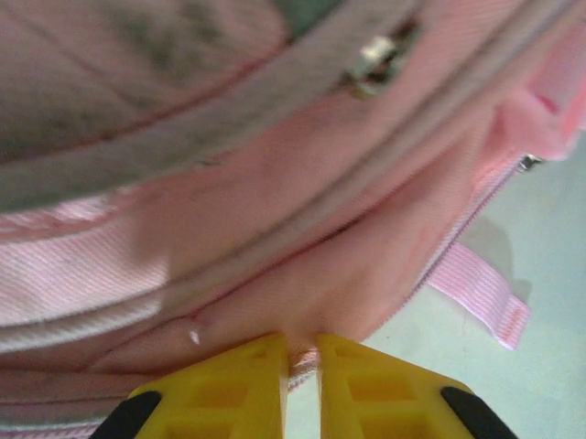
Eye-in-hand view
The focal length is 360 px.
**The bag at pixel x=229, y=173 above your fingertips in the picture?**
yes

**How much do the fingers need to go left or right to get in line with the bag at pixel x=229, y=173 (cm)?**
left by 1.5

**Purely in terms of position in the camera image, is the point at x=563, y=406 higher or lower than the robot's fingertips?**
lower

